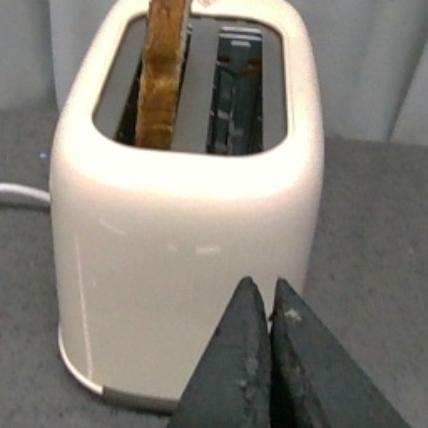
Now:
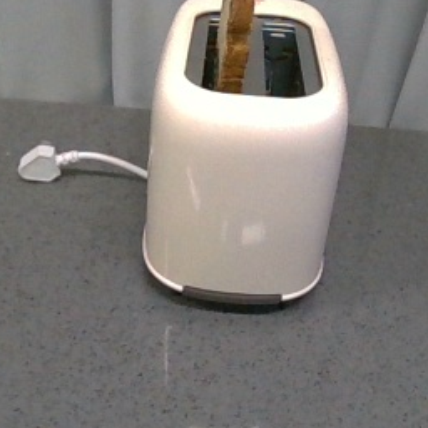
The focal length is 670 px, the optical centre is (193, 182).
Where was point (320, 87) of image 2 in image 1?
[283, 135]
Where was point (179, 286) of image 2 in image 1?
[98, 387]
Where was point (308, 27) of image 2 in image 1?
[279, 35]
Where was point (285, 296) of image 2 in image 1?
hidden
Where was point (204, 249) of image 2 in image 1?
[126, 349]
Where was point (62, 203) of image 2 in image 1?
out of view
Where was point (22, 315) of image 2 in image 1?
out of view
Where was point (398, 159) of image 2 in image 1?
[398, 186]
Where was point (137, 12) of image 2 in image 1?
[79, 2]
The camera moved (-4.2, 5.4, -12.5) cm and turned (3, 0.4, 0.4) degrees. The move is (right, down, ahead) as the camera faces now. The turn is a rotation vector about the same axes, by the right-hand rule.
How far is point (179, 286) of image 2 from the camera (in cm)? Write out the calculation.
Match in image 1: (98, 387)
Lens distortion: small
Without the rotation = (98, 387) rotated by (-3, -0.4, -0.4) degrees = (93, 427)
Disparity in y = 427 - 286 = 141 px
Pixels from centre = 427 - 182 = 245 px
Depth = (focal length * move down - pixels from centre * move ahead) / disparity = (670 * 5.4 - 245 * (-12.5)) / 141 = (3618 - (-3062.5)) / 141 = 6680.5 / 141 = 47.4 cm
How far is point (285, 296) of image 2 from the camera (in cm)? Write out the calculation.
Match in image 1: hidden, so can't triangulate
Depth by eye ≈ 47.4 cm
